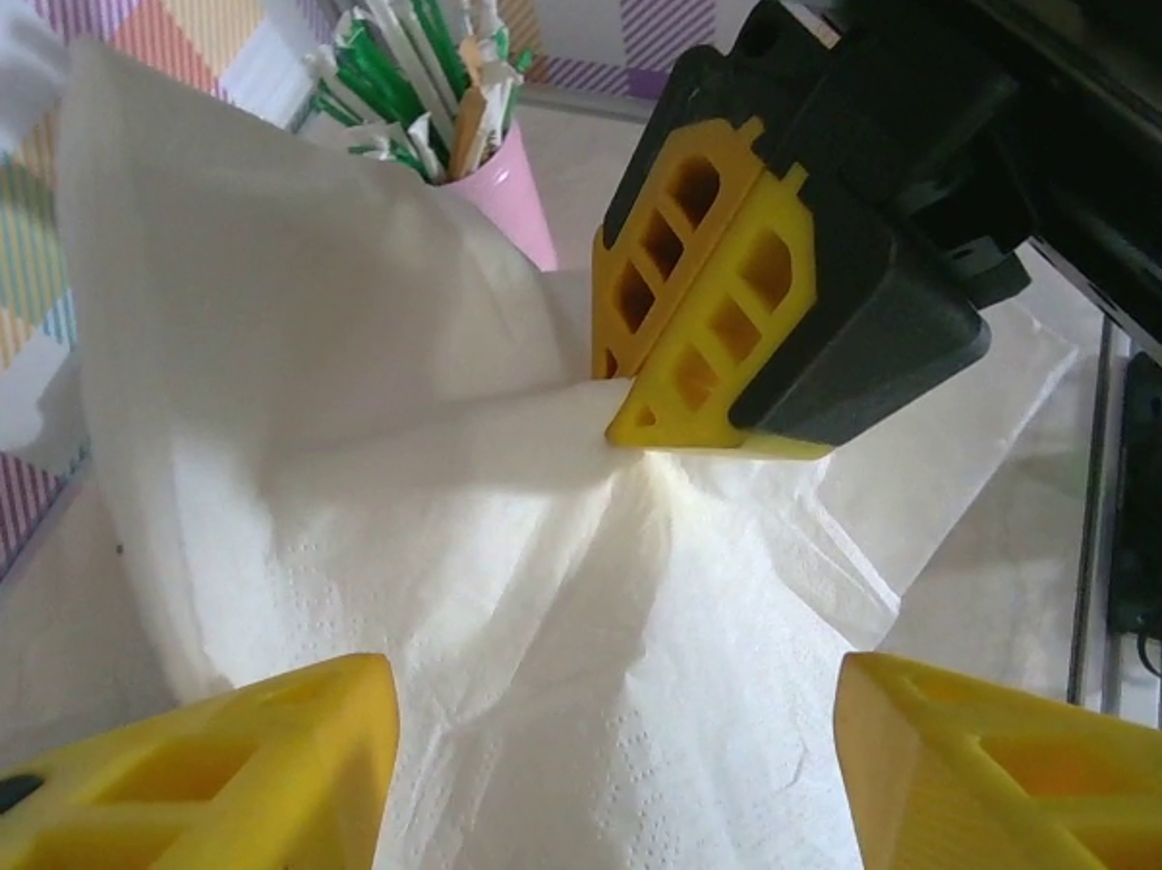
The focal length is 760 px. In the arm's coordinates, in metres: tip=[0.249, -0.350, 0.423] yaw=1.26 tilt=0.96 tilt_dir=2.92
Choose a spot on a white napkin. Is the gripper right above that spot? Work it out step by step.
White napkin: pixel (600, 623)
Spot straight below the gripper: (695, 791)
Error right in the image ≈ -0.008 m
Error up in the image ≈ 0.019 m
Image right, in the arm's axes = (cos(yaw), sin(yaw)) = (cos(1.26), sin(1.26)) = (0.306, 0.952)
Image up, in the arm's axes = (-sin(yaw), cos(yaw)) = (-0.952, 0.306)
Move = error right · image right + error up · image up = -0.008 · (0.306, 0.952) + 0.019 · (-0.952, 0.306) = (-0.021, -0.002) m
New position = tip + move = (0.249, -0.350) + (-0.021, -0.002) = (0.228, -0.352) m
Distance to move = √((-0.021)² + (-0.002)²) = 0.021 m
Lined up (within 0.02 m)? 0.021 ≥ 0.02, so no
